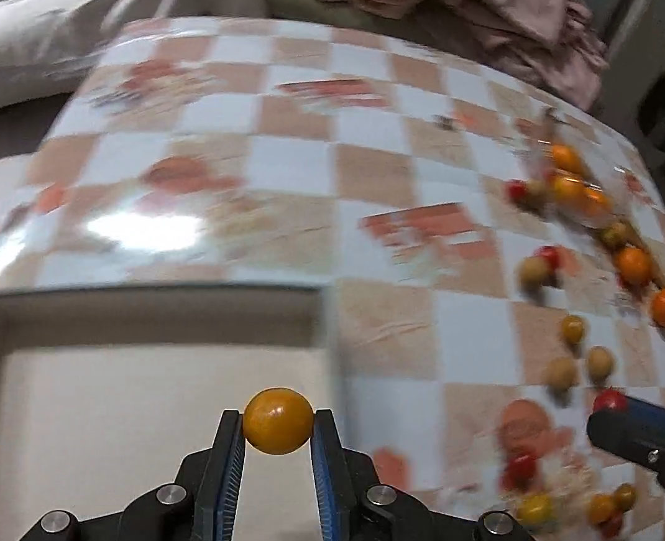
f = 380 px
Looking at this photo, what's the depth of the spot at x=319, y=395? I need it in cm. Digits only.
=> 19.9
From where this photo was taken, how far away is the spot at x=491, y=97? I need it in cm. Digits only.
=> 41.1
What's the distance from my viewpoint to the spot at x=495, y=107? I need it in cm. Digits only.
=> 40.3
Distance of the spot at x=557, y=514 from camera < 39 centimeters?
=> yes
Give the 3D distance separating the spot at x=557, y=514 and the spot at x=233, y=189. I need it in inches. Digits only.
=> 12.6
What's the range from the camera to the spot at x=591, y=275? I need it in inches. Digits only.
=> 11.8
